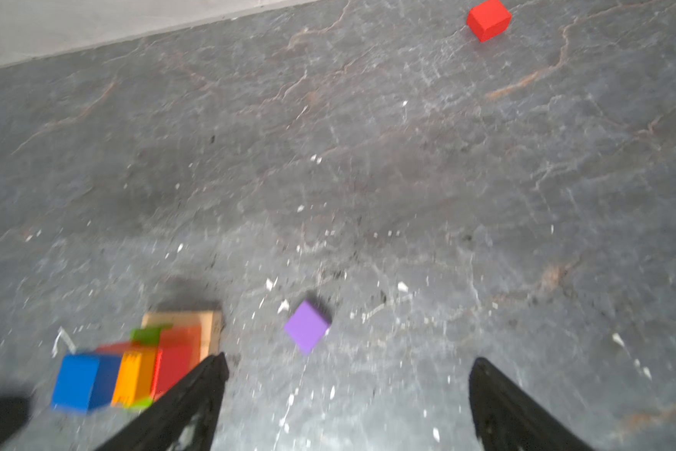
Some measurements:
If x runs from the photo's left edge rightward, is the red cube at [488, 19]'s x minus the purple cube at [308, 326]'s x negative?
Answer: no
After turning the picture upside down, would the purple cube at [308, 326] end up nearer the bottom edge than the red cube at [488, 19]?
Answer: no
With the camera held level facing north, which way from centre lies the red cube at [488, 19], east or west?
Answer: east
